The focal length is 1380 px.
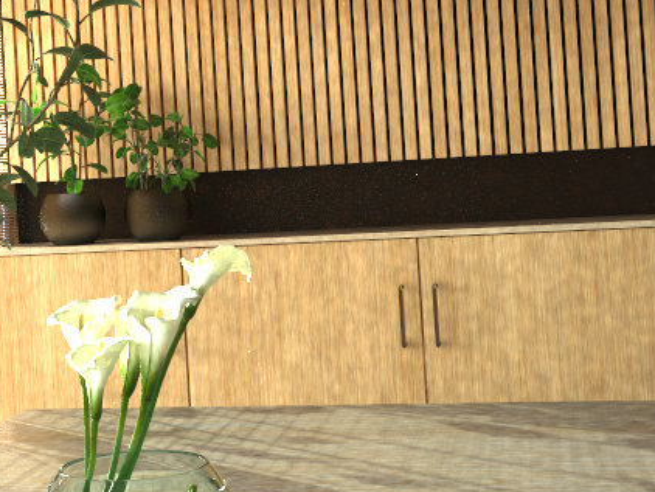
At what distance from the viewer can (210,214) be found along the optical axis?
805 cm

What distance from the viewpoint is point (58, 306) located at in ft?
24.2

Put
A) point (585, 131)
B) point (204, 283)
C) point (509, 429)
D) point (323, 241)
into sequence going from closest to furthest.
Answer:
1. point (204, 283)
2. point (509, 429)
3. point (323, 241)
4. point (585, 131)

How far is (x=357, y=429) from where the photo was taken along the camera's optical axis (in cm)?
353

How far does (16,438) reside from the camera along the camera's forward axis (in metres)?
3.57

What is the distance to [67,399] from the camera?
7400 millimetres

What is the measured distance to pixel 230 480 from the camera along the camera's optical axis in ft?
9.76

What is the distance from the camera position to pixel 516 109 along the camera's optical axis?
24.9 feet

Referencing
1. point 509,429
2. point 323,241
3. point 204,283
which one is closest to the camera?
point 204,283

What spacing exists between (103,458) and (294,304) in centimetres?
515

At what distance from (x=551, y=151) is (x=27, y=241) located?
3.12m

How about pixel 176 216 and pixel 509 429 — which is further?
pixel 176 216

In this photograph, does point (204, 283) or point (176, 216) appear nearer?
point (204, 283)

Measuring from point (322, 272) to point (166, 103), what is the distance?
1470mm

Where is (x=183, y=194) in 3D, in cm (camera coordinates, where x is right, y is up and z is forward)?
(-79, 28, 753)

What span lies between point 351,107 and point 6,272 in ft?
6.93

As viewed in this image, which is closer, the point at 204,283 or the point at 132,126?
the point at 204,283

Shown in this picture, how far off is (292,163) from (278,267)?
0.81 metres

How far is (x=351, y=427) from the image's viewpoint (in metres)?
3.55

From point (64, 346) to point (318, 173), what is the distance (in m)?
1.77

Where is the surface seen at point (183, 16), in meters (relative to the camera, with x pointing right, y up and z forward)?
(-0.82, 1.32, 7.85)

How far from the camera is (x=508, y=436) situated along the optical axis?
11.0ft

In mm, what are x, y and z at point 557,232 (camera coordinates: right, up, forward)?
(1126, 75, 7000)
